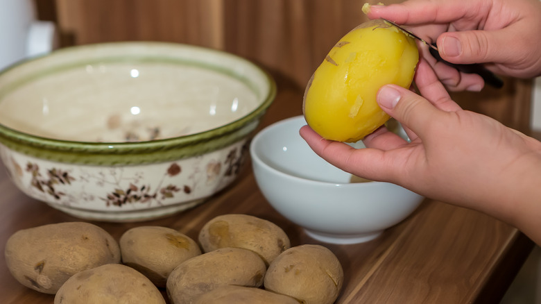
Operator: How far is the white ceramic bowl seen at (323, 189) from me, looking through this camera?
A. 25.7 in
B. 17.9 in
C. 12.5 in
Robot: A.
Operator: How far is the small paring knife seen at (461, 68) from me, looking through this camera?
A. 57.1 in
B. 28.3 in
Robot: B.
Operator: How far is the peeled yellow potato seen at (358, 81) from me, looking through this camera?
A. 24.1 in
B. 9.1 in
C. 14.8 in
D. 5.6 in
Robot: A.
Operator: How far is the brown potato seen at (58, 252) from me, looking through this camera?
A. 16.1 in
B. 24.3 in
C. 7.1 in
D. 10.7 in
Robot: B.
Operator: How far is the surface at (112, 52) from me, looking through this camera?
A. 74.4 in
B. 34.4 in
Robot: B.
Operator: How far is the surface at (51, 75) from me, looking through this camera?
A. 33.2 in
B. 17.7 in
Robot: A.
